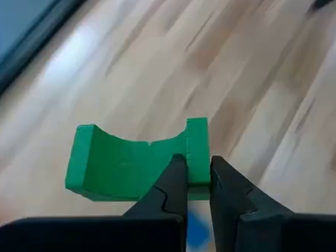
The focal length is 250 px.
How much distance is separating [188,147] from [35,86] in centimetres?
38.8

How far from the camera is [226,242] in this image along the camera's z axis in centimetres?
7.7

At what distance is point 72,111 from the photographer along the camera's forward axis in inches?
14.78

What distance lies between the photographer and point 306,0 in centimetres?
36.7

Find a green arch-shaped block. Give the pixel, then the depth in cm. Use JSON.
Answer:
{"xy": [131, 162], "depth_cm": 12.7}

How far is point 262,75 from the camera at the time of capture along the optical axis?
33.5 centimetres

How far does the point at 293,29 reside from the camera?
13.87 inches

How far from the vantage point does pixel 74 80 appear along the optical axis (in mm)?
398

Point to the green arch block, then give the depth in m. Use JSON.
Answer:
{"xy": [196, 143], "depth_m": 0.106}

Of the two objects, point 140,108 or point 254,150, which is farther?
point 140,108

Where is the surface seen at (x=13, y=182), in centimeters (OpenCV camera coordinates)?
(-22.0, 8.0, 35.0)

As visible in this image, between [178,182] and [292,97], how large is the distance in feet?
0.948

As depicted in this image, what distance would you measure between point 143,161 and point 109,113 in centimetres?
24.9

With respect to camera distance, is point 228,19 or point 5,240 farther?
point 228,19

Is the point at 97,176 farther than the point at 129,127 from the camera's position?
No

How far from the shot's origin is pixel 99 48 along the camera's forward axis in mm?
413

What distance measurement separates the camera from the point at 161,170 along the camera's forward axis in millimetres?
121

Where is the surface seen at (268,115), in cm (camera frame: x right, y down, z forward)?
(12.9, -1.3, 31.1)

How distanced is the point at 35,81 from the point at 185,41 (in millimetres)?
257
